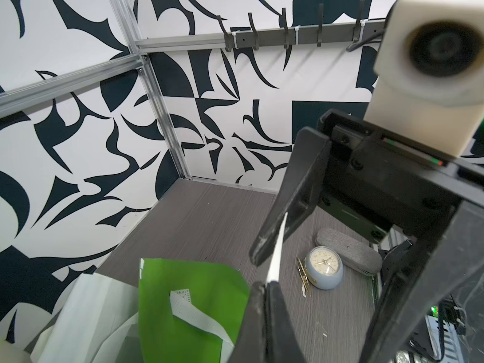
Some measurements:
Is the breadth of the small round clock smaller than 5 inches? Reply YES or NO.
YES.
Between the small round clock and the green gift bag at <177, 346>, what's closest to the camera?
The green gift bag.
